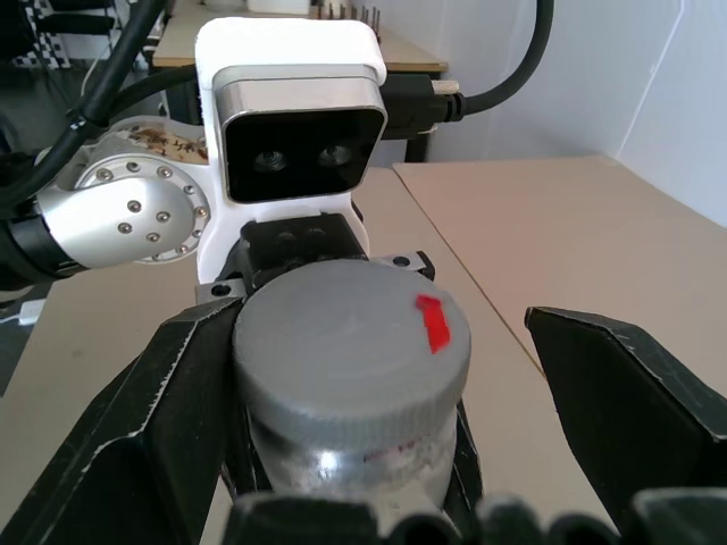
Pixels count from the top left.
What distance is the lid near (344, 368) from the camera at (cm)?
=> 8.0 cm
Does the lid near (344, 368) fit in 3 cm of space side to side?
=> Nope
